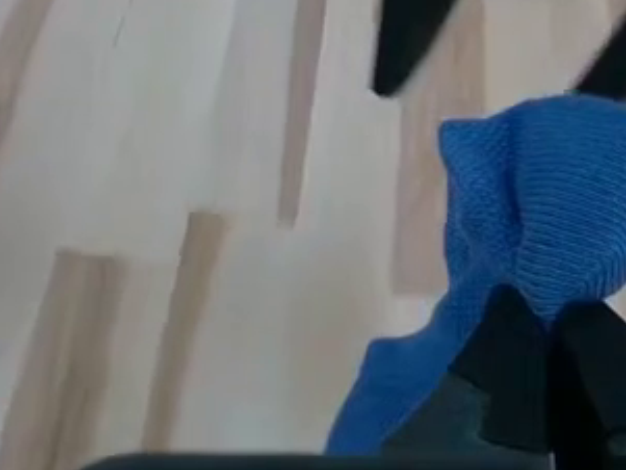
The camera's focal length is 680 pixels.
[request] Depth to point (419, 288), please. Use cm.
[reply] 29.7
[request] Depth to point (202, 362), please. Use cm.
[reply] 27.0
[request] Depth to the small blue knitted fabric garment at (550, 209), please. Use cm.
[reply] 9.7
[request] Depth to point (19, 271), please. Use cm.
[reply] 27.5
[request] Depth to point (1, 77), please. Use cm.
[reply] 30.6
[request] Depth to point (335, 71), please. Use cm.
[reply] 33.8
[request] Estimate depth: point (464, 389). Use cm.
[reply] 6.9
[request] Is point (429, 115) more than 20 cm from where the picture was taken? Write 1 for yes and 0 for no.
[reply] 1
